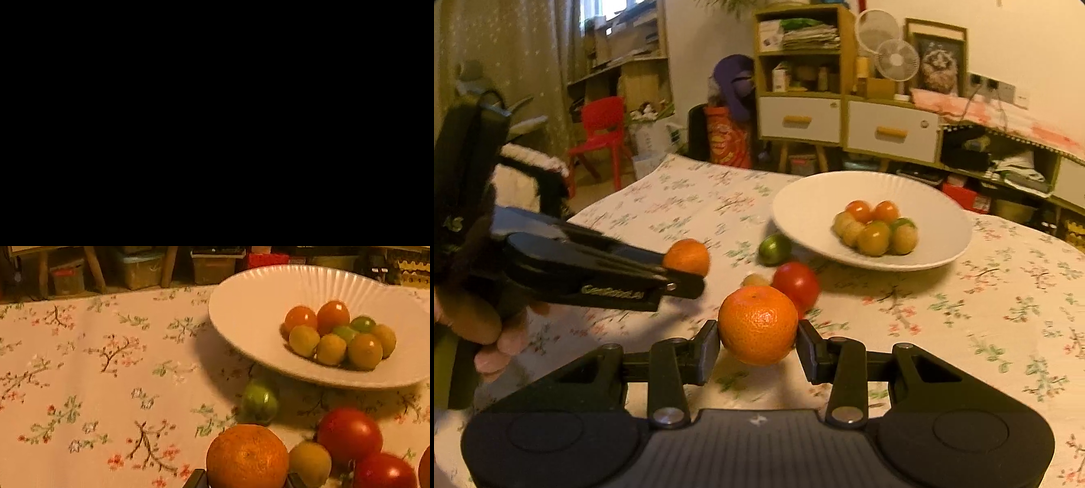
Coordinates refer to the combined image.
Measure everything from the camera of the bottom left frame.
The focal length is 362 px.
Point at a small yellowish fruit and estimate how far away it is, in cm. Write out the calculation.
Pixel: (311, 465)
Endpoints: (293, 448), (327, 479)
Size in the image = sqrt((327 - 293)**2 + (479 - 448)**2) = 46 px
Real size ~ 2.7 cm
Distance = focal length * real size / size in the image = 362 * 2.7 / 46 = 21.2 cm
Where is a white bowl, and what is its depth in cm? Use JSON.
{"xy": [252, 308], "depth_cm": 32.6}
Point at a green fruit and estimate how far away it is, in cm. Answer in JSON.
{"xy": [260, 401], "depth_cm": 23.5}
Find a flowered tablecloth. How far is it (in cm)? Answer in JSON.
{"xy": [29, 399], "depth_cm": 23.9}
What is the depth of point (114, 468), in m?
0.20
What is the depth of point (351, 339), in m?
0.29
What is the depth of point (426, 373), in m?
0.24
